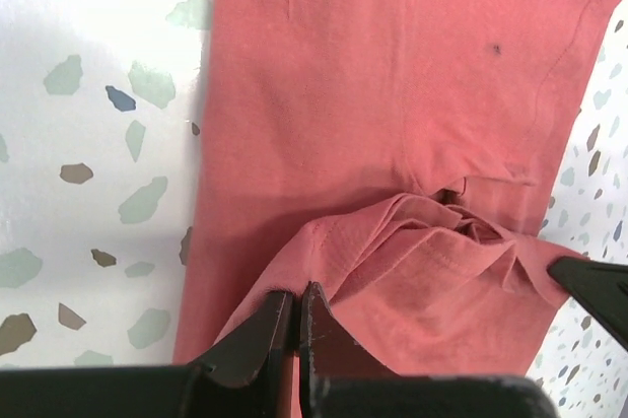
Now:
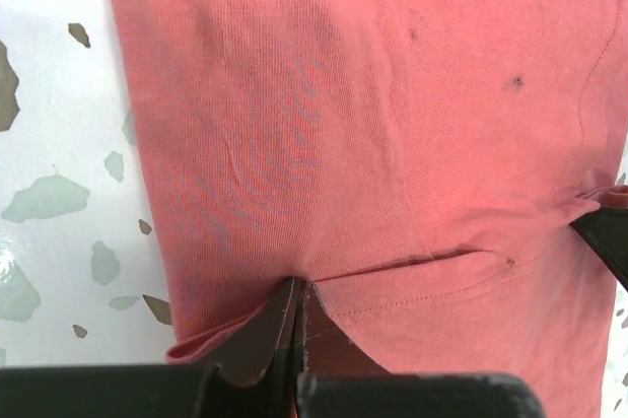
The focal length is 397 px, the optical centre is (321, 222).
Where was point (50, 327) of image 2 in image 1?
[177, 119]
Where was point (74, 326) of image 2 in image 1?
[193, 123]
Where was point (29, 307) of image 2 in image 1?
[167, 98]
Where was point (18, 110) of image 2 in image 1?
out of view
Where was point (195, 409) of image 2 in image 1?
on the gripper
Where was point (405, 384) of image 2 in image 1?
on the gripper
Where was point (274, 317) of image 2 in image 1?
on the gripper
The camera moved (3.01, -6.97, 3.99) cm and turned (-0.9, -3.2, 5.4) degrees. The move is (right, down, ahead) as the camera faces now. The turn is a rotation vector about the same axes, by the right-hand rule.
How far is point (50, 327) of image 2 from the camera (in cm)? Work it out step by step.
Match in image 1: (177, 119)
Lens distortion: small
With the camera's turn undone = (177, 119) rotated by (0.9, 3.2, -5.4) degrees = (192, 127)
Parallax in y = 127 - 327 = -200 px
Pixels from centre = 127 - 222 = -95 px
Depth = (focal length * move down - pixels from centre * move ahead) / parallax = (397 * (-6.97) - (-95) * 3.99) / (-200) = (-2767.09 - (-379.05)) / (-200) = -2388.04 / (-200) = 11.9 cm
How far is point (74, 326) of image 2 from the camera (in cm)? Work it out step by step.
Match in image 1: (193, 123)
Lens distortion: small
With the camera's turn undone = (193, 123) rotated by (0.9, 3.2, -5.4) degrees = (208, 129)
Parallax in y = 129 - 326 = -197 px
Pixels from centre = 129 - 222 = -93 px
Depth = (focal length * move down - pixels from centre * move ahead) / parallax = (397 * (-6.97) - (-93) * 3.99) / (-197) = (-2767.09 - (-371.07)) / (-197) = -2396.02 / (-197) = 12.2 cm
